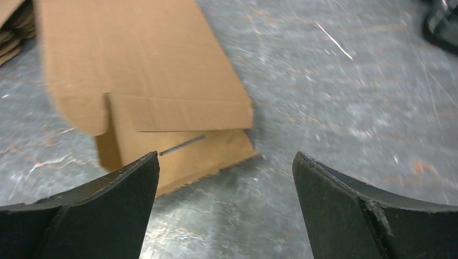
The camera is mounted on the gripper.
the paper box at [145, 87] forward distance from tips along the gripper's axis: 4.6 cm
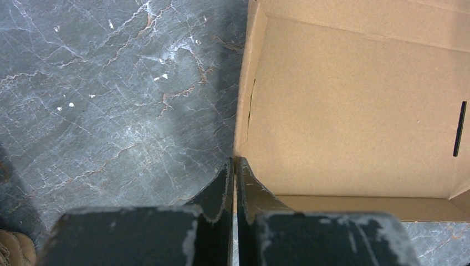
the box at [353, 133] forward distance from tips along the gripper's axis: 4.2 cm
